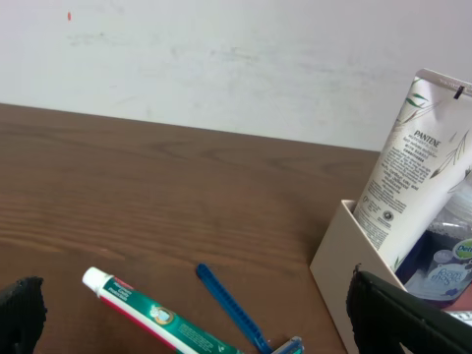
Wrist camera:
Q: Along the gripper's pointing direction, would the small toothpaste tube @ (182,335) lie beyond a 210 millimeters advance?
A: no
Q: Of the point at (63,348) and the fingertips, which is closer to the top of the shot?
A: the fingertips
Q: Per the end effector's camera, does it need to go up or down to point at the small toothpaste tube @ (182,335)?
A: down
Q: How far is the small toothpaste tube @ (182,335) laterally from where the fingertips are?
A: left 6 millimeters
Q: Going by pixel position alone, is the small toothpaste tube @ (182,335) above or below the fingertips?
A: below
